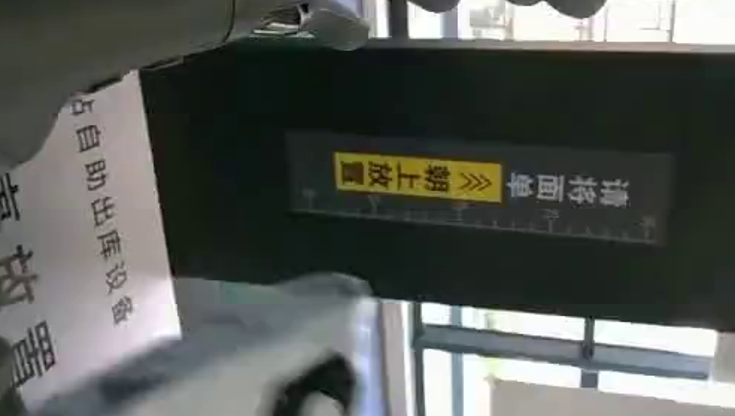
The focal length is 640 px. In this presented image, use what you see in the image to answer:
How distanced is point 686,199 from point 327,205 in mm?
192

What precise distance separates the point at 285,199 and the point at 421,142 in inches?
3.54

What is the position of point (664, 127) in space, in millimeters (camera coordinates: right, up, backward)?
(142, 38, -289)

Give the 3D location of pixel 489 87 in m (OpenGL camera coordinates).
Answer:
(0.062, 0.061, -0.314)

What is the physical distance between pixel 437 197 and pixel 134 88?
18.5 cm

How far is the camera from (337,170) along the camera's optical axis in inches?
14.14

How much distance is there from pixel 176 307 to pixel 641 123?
31.0cm

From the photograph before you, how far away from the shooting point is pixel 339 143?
35.3cm

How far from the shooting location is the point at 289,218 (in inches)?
15.01

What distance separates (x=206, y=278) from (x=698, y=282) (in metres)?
0.289

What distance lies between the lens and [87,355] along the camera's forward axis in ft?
1.204

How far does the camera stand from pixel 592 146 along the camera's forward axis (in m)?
0.305

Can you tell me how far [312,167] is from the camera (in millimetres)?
364

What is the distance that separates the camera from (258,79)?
1.173 ft

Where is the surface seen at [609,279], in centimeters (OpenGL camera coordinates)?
(12.7, -3.8, -32.6)

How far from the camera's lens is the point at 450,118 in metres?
0.327

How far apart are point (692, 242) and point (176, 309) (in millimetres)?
318

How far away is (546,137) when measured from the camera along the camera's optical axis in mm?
312
